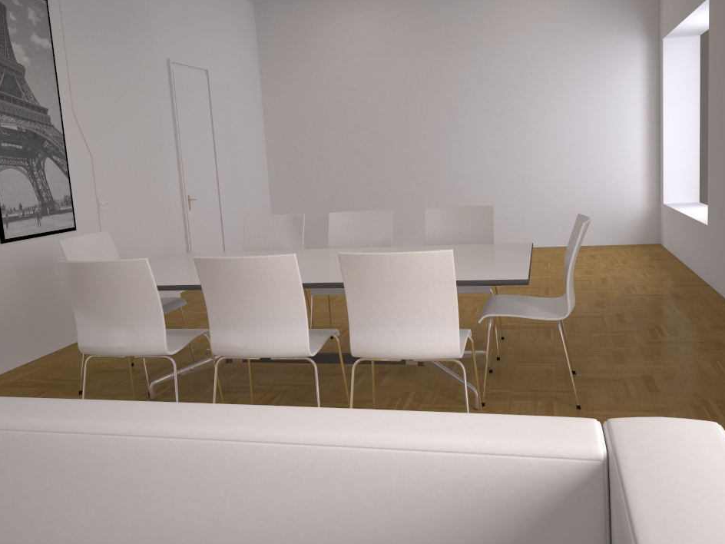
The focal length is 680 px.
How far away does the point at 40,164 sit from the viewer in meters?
5.06

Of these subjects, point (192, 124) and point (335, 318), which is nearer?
point (335, 318)

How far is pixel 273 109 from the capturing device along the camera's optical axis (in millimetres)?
9459

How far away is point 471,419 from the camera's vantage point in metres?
1.17

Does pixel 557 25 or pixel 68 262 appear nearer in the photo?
pixel 68 262

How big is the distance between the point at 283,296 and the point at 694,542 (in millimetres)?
2297

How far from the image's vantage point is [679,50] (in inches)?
308

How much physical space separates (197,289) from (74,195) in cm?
256

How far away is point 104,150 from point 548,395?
4240mm

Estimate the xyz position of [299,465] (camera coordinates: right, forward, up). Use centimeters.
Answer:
(-10, 114, -32)

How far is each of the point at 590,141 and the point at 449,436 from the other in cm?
808

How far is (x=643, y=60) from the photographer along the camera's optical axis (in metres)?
8.15

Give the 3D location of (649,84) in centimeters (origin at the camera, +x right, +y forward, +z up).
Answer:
(349, 819, 229)

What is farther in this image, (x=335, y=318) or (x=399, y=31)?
(x=399, y=31)

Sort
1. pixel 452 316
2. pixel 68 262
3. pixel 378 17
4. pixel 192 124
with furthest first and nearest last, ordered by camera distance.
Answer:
1. pixel 378 17
2. pixel 192 124
3. pixel 68 262
4. pixel 452 316

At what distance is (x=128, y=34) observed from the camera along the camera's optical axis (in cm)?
618

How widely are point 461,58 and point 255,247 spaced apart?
491cm

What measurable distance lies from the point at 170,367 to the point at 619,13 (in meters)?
6.79

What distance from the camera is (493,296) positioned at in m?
3.86

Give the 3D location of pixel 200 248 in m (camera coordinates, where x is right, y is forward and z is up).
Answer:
(-1.83, 7.69, 0.26)

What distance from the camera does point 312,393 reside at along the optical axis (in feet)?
12.8

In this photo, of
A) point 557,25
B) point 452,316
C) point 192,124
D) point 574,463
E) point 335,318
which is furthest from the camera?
point 557,25

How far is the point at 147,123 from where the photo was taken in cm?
645
